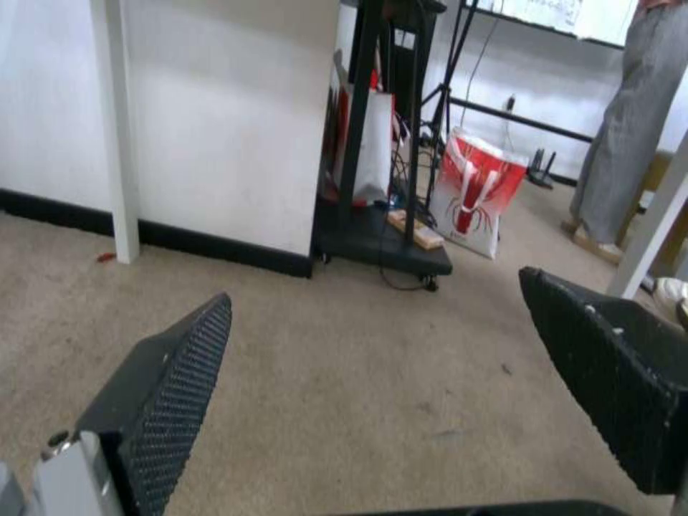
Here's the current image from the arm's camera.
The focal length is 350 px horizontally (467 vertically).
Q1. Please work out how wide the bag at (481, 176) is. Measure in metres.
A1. 0.25

